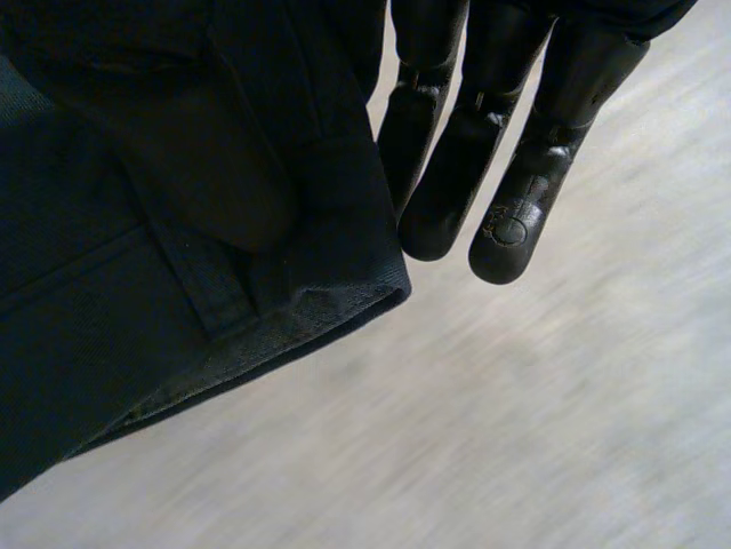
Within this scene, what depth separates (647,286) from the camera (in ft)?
1.819

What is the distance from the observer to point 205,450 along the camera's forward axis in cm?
47.4

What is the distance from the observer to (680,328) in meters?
0.542

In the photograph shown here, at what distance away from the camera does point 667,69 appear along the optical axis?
0.645 m

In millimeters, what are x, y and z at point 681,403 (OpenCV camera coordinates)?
(372, 154, 518)

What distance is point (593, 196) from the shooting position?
583 millimetres

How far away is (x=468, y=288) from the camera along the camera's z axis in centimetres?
54.1

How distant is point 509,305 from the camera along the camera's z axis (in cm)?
53.8

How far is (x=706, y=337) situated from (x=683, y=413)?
99mm

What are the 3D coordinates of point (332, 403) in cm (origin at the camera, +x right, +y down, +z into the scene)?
(-3.1, 14.6, 49.6)

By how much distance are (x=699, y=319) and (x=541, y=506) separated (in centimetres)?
30.0

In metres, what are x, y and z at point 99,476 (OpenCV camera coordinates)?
(-0.270, 0.212, 0.460)

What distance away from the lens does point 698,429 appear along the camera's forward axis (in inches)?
20.10

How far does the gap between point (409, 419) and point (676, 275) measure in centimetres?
38.3

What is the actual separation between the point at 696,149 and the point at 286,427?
2.125 feet

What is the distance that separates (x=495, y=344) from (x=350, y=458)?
208 mm

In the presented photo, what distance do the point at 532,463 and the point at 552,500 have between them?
41 millimetres

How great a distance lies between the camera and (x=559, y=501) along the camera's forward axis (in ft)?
1.582
